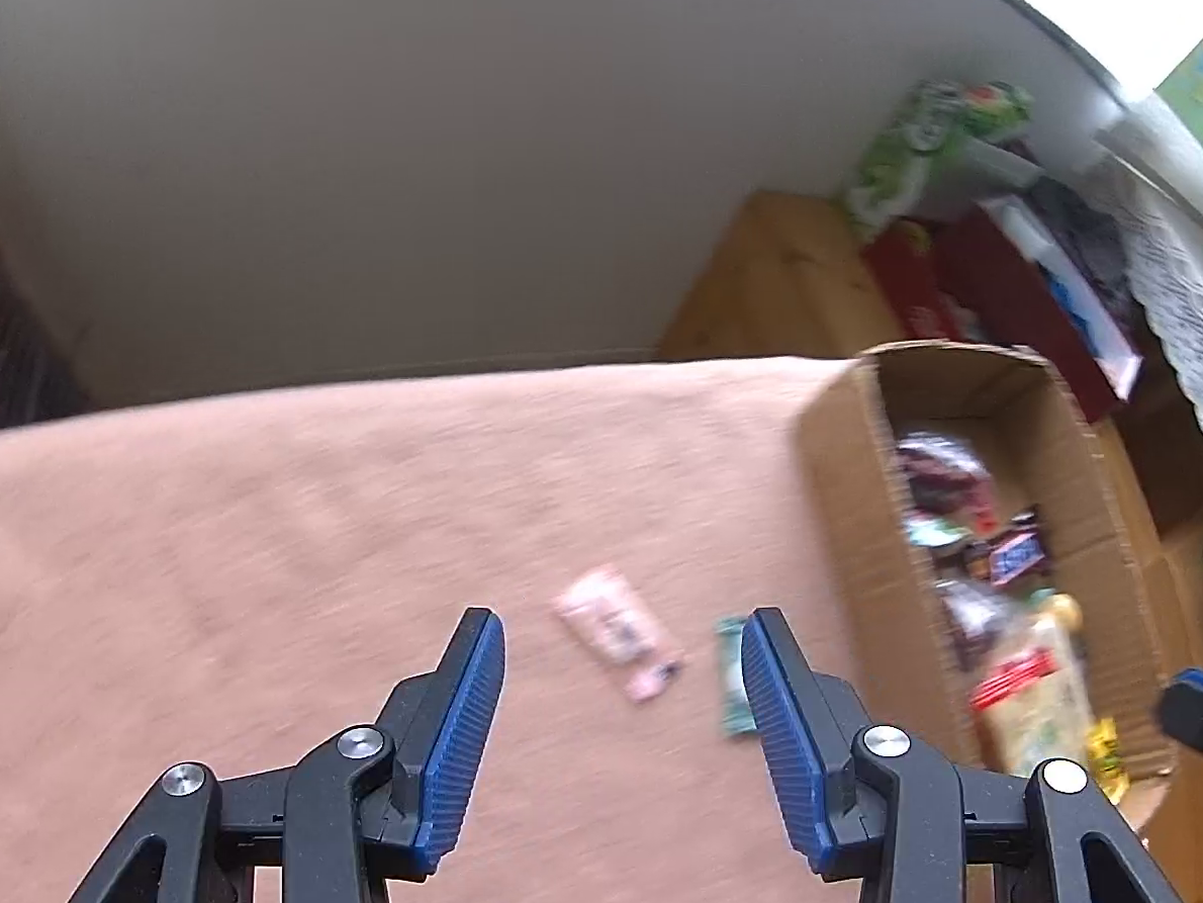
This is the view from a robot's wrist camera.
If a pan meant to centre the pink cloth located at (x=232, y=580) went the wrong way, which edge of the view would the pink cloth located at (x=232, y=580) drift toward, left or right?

Left.

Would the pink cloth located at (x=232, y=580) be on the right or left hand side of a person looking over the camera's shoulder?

Left.

